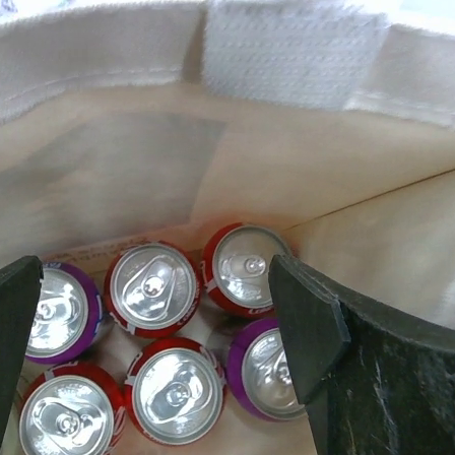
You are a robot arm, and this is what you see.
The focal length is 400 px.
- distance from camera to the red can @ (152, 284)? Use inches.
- 9.9 in
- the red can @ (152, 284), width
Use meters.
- 0.060 m
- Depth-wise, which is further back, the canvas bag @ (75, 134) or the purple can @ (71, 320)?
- the purple can
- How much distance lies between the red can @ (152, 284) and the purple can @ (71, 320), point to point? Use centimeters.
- 5.4 cm
